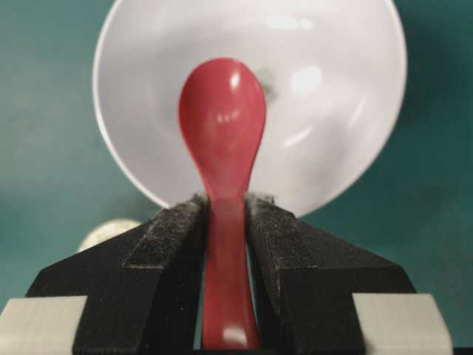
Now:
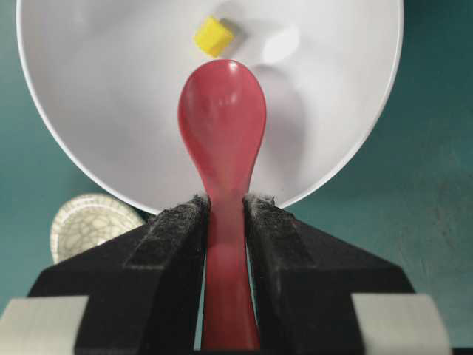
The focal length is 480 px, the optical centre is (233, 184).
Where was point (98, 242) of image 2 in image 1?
hidden
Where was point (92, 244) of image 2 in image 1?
hidden
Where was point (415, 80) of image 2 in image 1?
[419, 156]
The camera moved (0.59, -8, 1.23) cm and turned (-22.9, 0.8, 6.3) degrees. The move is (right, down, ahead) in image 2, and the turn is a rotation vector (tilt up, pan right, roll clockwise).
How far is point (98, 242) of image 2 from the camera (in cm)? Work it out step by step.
Same point in image 1: hidden, so can't triangulate
Depth ≈ 27.9 cm
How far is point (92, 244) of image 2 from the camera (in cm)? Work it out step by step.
Same point in image 1: hidden, so can't triangulate
Depth ≈ 28.0 cm
